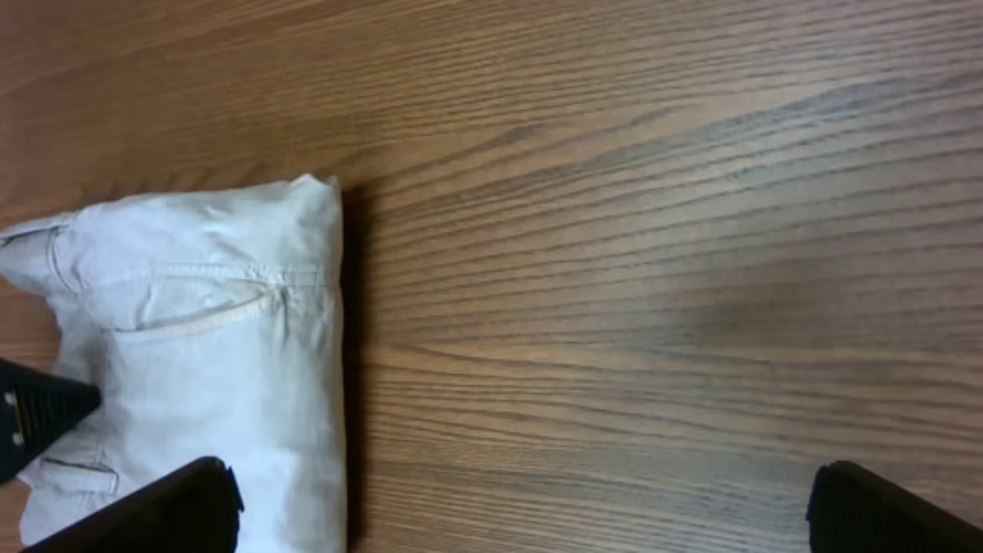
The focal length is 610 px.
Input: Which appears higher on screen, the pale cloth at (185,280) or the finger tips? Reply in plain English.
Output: In the camera image, the pale cloth at (185,280) appears higher than the finger tips.
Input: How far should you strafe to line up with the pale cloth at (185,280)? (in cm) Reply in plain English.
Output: Lining my fingers up with the pale cloth at (185,280) takes a sideways move of 18.7 cm to the left.
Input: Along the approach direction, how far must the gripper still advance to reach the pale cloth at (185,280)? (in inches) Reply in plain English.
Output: Only counting the approach direction, the pale cloth at (185,280) is forward of the fingertip plane by 9.0 in.
